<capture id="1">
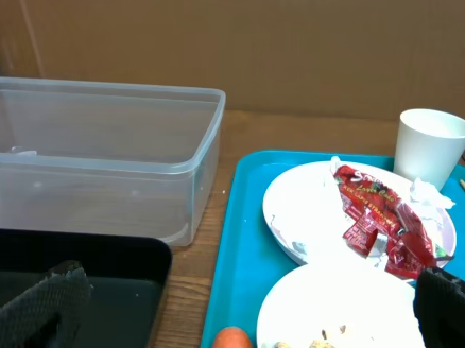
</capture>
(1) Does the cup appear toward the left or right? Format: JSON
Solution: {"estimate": "right"}
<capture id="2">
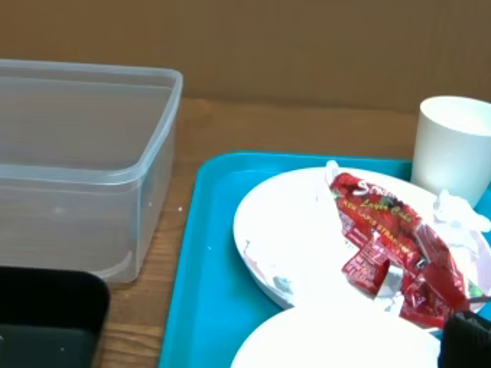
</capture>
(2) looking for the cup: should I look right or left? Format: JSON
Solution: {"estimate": "right"}
